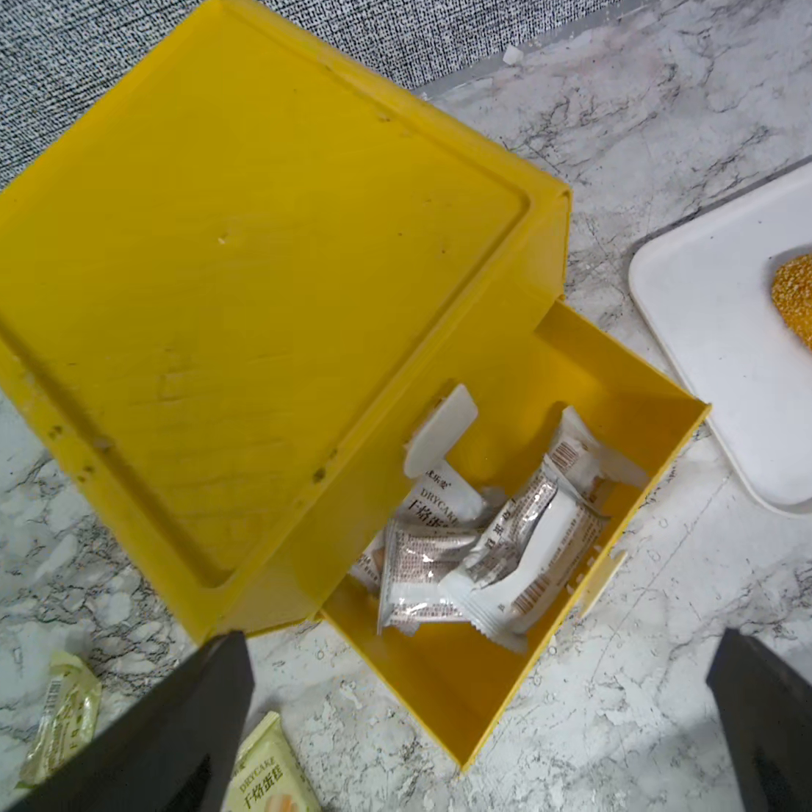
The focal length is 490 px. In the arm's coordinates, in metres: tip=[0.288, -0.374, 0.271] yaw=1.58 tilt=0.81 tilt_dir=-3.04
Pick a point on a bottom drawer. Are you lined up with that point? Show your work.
Bottom drawer: at (583, 360)
Where the gripper would land if it went straight down: (504, 603)
Offset right in the image ≈ 0.048 m
Offset up in the image ≈ 0.121 m
Image right, in the arm's axes = (cos(yaw), sin(yaw)) = (cos(1.58), sin(1.58)) = (-0.009, 1.000)
Image up, in the arm's axes = (-sin(yaw), cos(yaw)) = (-1.000, -0.009)
Move = offset right × image right + offset up × image up = 0.048 × (-0.009, 1.000) + 0.121 × (-1.000, -0.009) = (-0.121, 0.047) m
Goal = tip + move = (0.288, -0.374) + (-0.121, 0.047) = (0.167, -0.327) m
Distance to move = √((-0.121)² + 0.047²) = 0.130 m
Lined up (within 0.02 m)? 0.130 ≥ 0.02, so no
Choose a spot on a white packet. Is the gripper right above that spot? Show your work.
White packet: at (425, 550)
Where the gripper would land if it went straight down: (504, 603)
Offset right in the image ≈ -0.040 m
Offset up in the image ≈ 0.022 m
Image right, in the arm's axes = (cos(yaw), sin(yaw)) = (cos(1.58), sin(1.58)) = (-0.009, 1.000)
Image up, in the arm's axes = (-sin(yaw), cos(yaw)) = (-1.000, -0.009)
Move = offset right × image right + offset up × image up = -0.040 × (-0.009, 1.000) + 0.022 × (-1.000, -0.009) = (-0.022, -0.040) m
Goal = tip + move = (0.288, -0.374) + (-0.022, -0.040) = (0.266, -0.414) m
Distance to move = √((-0.022)² + (-0.040)²) = 0.046 m
Lined up (within 0.02 m)? 0.046 ≥ 0.02, so no
